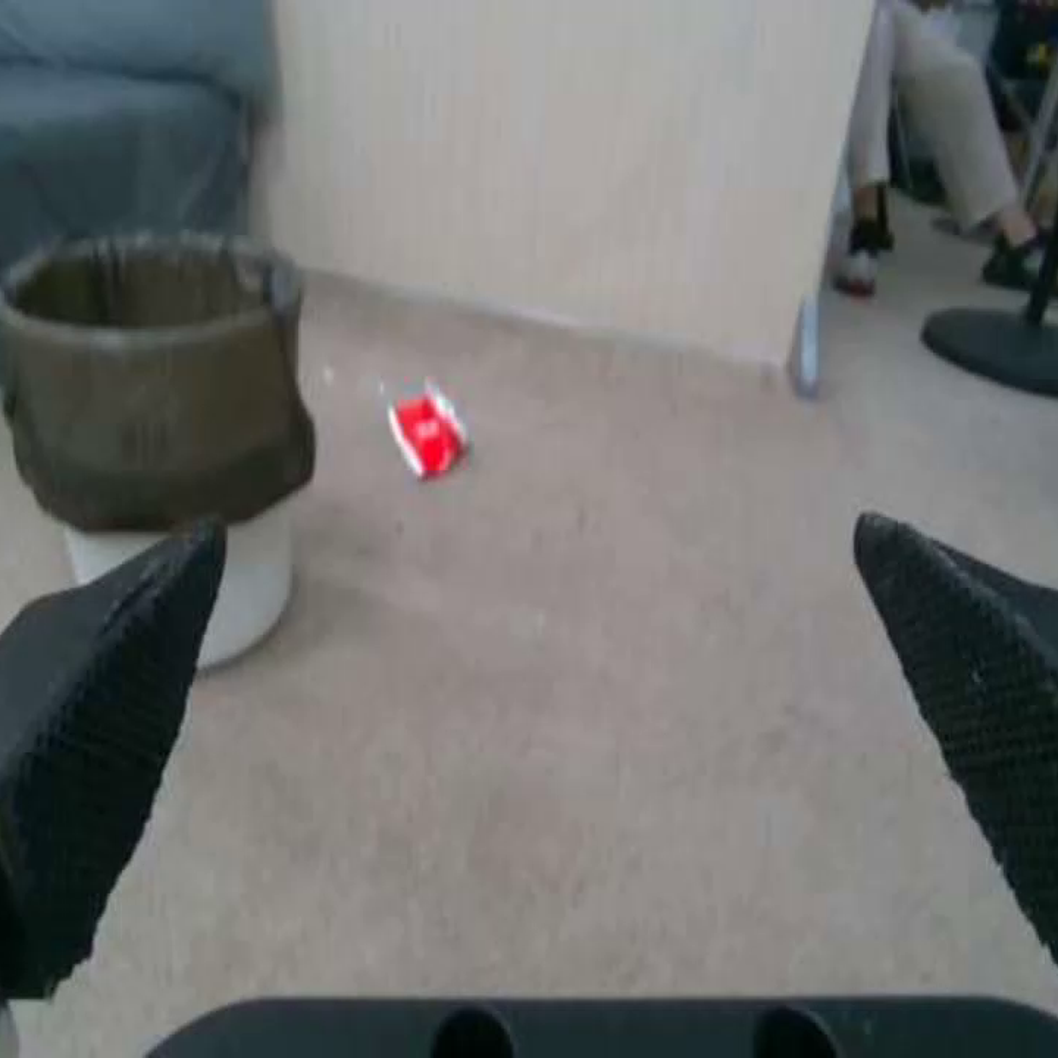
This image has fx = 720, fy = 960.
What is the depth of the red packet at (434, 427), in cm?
99.1
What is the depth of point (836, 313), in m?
1.76
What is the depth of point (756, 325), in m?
1.43
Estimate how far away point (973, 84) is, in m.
2.06
